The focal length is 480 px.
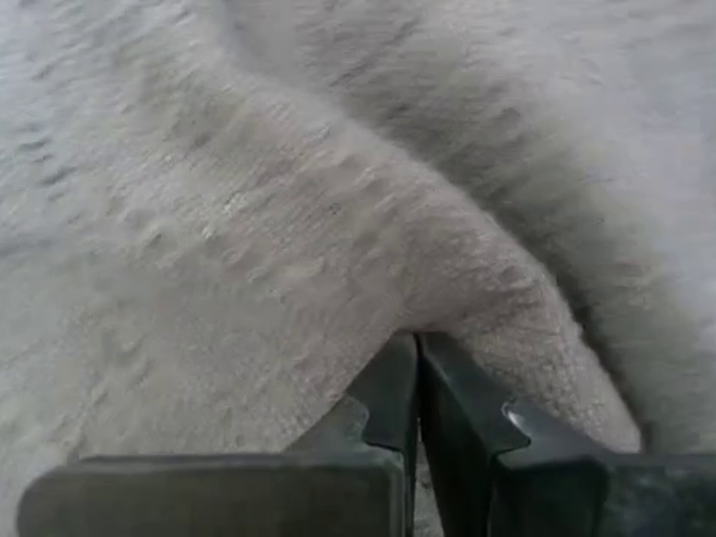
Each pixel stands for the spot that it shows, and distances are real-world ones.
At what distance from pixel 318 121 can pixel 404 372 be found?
0.175 feet

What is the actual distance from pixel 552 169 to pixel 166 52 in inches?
3.46

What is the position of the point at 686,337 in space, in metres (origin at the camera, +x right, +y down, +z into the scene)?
(0.068, 0.014, 0.098)

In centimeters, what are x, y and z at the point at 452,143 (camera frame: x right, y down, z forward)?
(2.1, -2.8, 10.9)

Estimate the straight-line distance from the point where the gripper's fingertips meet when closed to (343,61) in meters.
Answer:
0.069

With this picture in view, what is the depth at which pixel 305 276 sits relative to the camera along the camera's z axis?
0.105m

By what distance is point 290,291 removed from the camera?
0.346 ft

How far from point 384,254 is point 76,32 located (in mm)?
87

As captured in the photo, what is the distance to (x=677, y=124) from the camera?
10.8 centimetres

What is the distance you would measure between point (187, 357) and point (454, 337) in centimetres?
5.9

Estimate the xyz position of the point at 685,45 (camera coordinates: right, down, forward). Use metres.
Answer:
(0.077, -0.052, 0.111)

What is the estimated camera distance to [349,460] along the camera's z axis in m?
0.036

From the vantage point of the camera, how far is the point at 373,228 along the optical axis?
3.93 inches

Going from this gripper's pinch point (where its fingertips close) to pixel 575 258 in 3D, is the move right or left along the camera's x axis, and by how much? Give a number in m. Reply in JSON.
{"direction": "right", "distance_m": 0.035}

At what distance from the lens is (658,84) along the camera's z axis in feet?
0.360

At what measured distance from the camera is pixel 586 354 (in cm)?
9.8

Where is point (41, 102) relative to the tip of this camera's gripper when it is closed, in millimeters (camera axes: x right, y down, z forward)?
(-84, -58, 1)

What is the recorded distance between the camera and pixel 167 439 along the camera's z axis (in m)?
0.105

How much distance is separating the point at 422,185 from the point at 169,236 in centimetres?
5.5

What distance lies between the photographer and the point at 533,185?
105 mm
